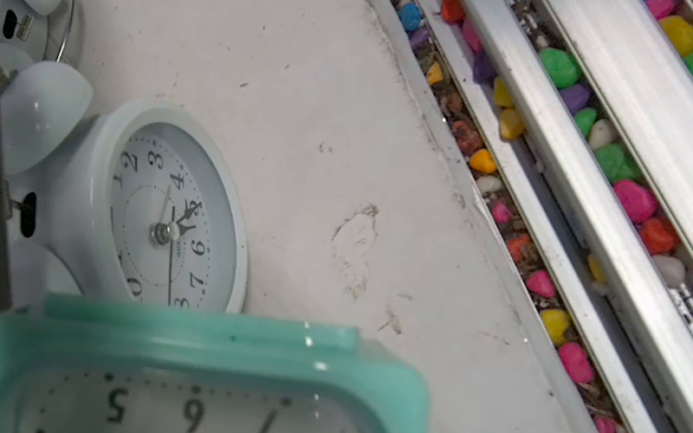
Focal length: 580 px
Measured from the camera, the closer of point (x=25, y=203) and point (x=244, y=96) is point (x=25, y=203).
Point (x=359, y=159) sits 0.23m from the camera.
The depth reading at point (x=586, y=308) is 0.22m.
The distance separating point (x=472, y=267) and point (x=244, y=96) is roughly 0.11m.
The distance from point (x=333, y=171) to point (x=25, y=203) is 0.11m.
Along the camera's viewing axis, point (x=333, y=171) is 0.23m out.
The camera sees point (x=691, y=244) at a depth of 0.20m.
